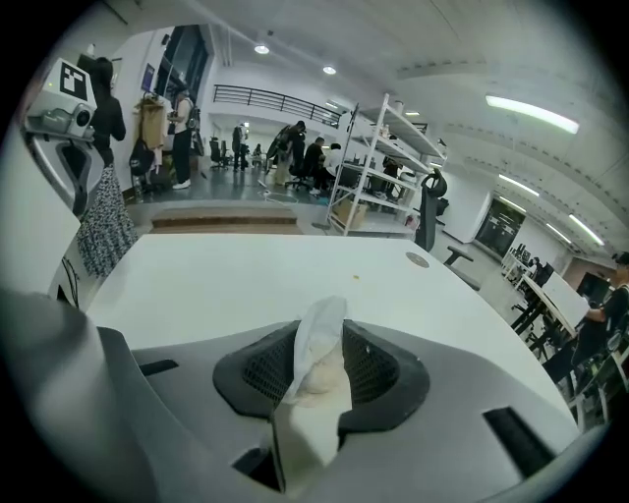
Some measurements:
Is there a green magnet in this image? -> No.
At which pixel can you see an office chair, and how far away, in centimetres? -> (428, 211), 77.6 cm
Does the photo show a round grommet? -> Yes.
